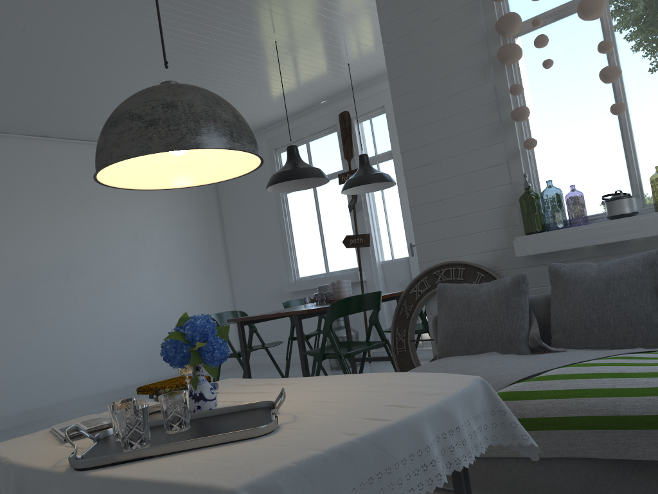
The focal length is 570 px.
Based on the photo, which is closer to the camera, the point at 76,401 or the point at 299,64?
the point at 299,64

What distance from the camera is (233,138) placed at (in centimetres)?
190

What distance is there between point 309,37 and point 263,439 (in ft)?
17.0

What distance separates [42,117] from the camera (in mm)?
6986

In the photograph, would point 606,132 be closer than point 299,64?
Yes

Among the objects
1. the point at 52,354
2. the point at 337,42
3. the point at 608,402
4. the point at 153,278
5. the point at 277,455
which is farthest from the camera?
the point at 153,278

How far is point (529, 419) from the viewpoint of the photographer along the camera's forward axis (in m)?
2.49

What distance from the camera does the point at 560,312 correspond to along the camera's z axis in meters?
3.26

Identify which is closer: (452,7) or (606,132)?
(606,132)

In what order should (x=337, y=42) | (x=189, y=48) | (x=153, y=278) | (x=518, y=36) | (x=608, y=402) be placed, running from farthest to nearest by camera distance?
(x=153, y=278) → (x=337, y=42) → (x=189, y=48) → (x=518, y=36) → (x=608, y=402)

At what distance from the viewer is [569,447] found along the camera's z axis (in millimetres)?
2374

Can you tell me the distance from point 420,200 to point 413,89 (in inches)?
33.9

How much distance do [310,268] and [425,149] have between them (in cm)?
441

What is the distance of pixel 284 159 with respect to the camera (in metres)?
8.78

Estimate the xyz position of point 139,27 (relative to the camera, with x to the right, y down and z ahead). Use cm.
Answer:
(-172, -208, 518)

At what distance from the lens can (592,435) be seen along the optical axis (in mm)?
2314

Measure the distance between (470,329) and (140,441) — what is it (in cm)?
236

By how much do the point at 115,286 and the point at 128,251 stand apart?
1.83 ft

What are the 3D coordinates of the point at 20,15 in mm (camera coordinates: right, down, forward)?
(-2532, -1983, 4682)

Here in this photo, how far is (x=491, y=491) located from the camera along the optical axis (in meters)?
2.61

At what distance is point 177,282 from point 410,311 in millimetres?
5396

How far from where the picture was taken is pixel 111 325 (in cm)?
804

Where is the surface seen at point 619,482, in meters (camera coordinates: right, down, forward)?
(1.15, 0.89, 2.27)
